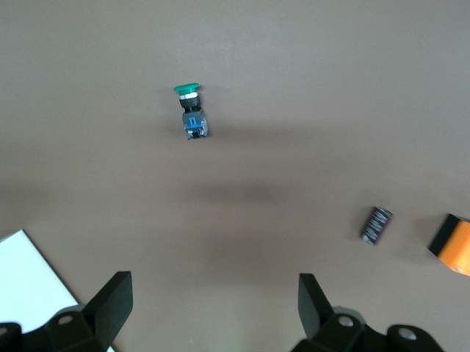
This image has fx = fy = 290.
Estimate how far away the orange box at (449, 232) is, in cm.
49.9
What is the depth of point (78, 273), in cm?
54.7
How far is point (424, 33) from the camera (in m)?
0.409
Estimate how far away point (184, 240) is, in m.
0.519
